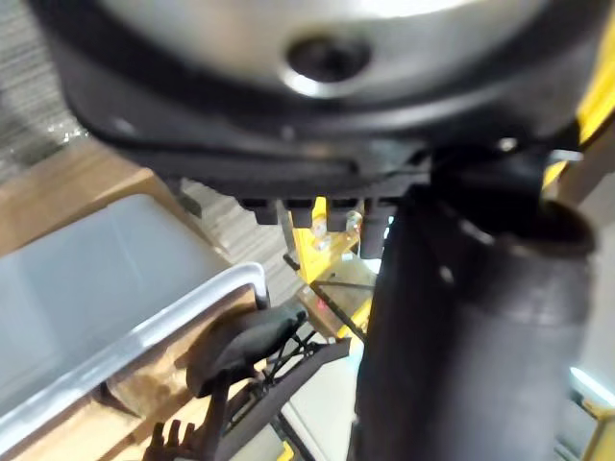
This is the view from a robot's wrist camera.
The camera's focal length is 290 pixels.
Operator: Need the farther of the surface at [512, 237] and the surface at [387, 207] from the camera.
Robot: The surface at [387, 207]
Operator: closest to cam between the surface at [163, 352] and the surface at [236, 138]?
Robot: The surface at [236, 138]
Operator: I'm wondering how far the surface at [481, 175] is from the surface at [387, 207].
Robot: 1.8 inches
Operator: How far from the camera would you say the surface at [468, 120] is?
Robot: 1.9 inches
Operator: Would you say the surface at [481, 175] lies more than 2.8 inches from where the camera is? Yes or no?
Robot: No
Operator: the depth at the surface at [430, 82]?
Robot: 1.8 inches
